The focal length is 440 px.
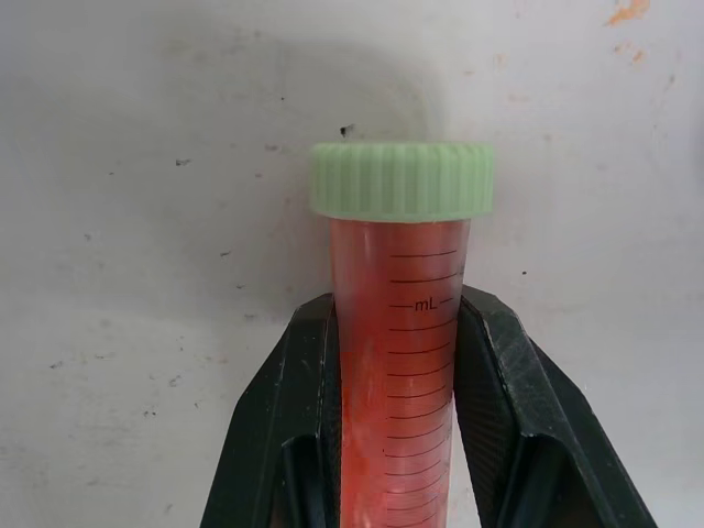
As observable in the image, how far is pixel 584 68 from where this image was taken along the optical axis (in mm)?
95

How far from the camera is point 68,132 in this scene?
0.285ft

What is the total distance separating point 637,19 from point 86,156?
12.1cm

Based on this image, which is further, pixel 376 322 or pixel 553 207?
pixel 553 207

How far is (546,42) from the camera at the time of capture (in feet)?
0.301

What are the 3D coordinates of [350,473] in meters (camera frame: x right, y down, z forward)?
(-0.001, 0.047, 0.096)

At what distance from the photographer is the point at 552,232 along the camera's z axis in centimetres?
10.5

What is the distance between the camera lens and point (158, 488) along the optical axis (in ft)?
0.386

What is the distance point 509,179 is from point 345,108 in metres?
0.041

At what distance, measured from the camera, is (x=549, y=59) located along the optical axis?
9.3cm

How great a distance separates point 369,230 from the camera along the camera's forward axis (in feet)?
0.248

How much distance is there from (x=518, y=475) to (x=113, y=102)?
0.322ft

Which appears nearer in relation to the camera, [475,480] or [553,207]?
[475,480]

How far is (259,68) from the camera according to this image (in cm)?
8.7

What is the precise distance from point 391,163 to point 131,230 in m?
0.061

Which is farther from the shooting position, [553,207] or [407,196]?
[553,207]

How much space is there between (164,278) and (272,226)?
2.8 centimetres

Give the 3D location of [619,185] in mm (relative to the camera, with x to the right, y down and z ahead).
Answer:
(64, -19, 104)

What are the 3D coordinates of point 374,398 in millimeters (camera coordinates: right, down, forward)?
(4, 26, 86)

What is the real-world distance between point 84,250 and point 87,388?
37 mm

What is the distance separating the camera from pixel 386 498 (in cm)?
9.6
